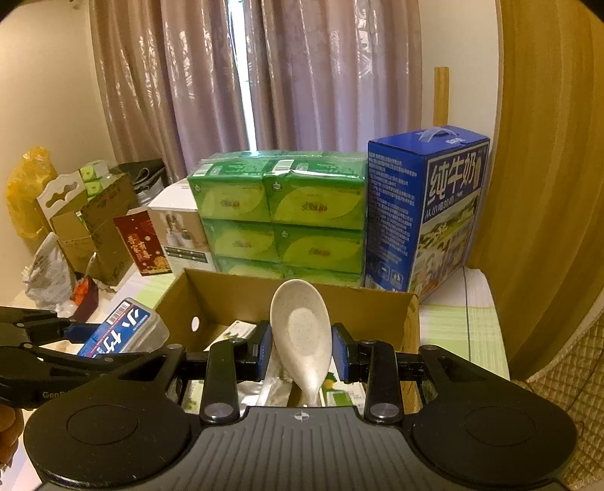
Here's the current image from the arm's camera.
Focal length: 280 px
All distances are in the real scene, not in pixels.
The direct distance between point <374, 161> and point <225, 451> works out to 13 in.
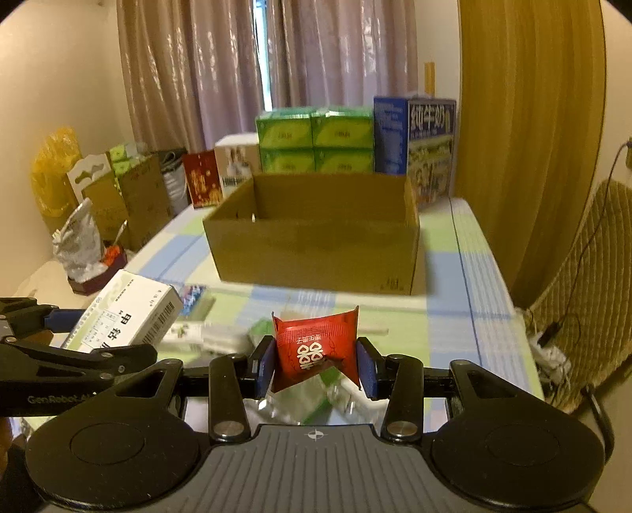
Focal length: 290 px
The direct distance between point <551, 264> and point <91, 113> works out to 88 in.
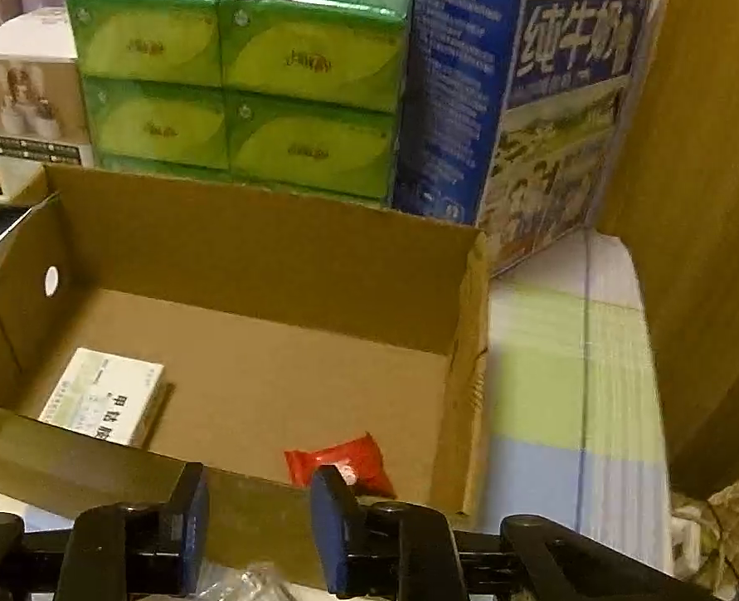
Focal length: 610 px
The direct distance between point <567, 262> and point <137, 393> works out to 16 in.
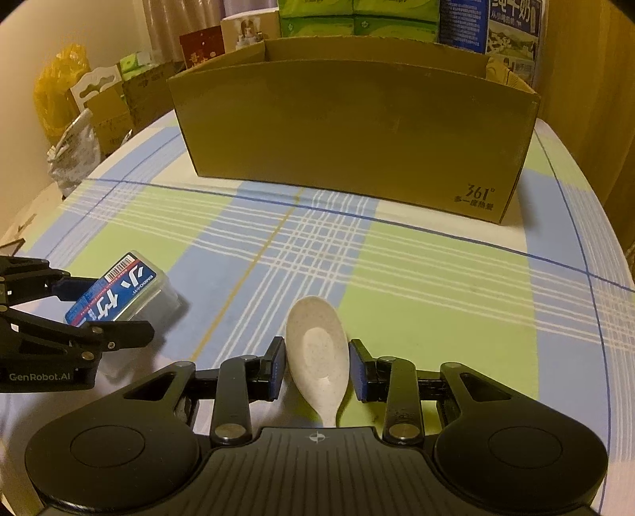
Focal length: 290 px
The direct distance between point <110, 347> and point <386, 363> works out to 6 in.
